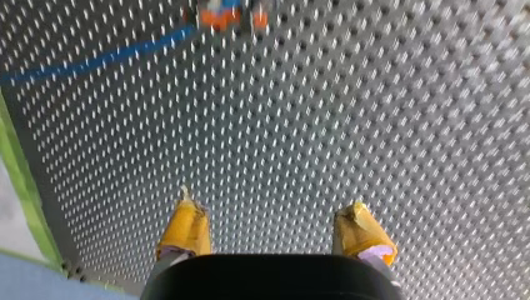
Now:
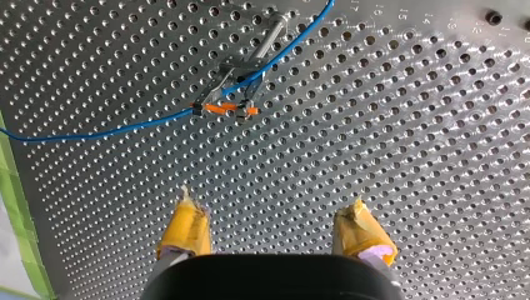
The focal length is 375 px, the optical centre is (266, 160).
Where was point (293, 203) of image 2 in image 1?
[306, 161]
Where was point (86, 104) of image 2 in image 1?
[80, 51]
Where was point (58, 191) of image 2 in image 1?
[57, 150]
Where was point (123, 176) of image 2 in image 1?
[123, 132]
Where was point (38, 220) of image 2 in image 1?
[39, 181]
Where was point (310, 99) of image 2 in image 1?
[329, 39]
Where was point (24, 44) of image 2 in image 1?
out of view
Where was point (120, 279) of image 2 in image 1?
[127, 242]
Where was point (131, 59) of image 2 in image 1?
out of view
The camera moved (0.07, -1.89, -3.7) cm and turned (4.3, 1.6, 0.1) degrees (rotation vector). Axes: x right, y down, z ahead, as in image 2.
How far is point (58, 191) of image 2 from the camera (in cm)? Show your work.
In image 1: (57, 150)
Lens distortion: small
With the camera's turn undone = (57, 150) rotated by (-4.3, -1.6, -0.1) degrees = (43, 179)
Shift in x = 43 − 58 = -15 px
Pixels from centre = 43 − 266 = -223 px
Depth = (focal length × move right − pixels from centre × move ahead) ÷ shift = (375 × 0.07 − (-223) × (-3.7)) ÷ (-15) = (26.25 − 825.1) ÷ (-15) = -798.85 ÷ (-15) = 53.3 cm
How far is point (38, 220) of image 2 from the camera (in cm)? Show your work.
In image 1: (39, 181)
Lens distortion: small
With the camera's turn undone = (39, 181) rotated by (-4.3, -1.6, -0.1) degrees = (23, 210)
Shift in x = 23 − 38 = -15 px
Pixels from centre = 23 − 266 = -243 px
Depth = (focal length × move right − pixels from centre × move ahead) ÷ shift = (375 × 0.07 − (-243) × (-3.7)) ÷ (-15) = (26.25 − 899.1) ÷ (-15) = -872.85 ÷ (-15) = 58.2 cm
